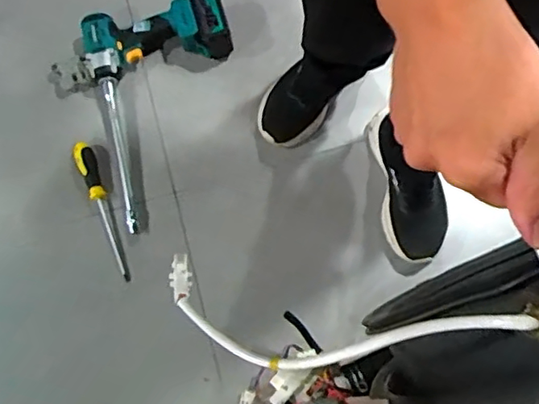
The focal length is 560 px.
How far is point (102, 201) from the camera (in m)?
0.921
